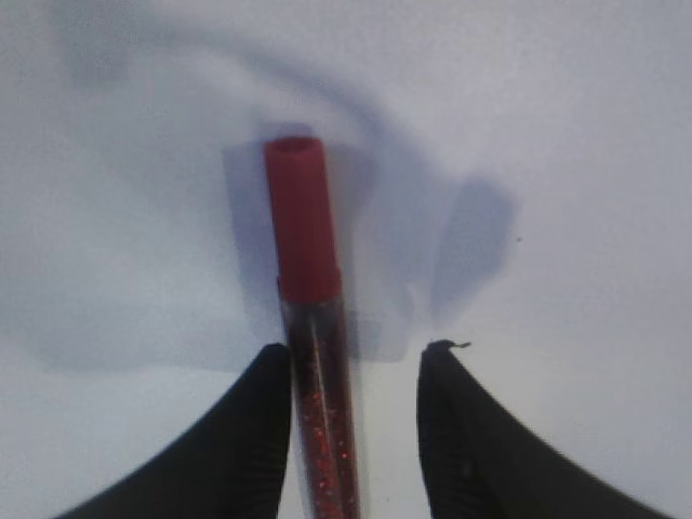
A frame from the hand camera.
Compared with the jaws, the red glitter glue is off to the left.
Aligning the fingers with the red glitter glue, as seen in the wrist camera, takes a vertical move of 16 mm up.
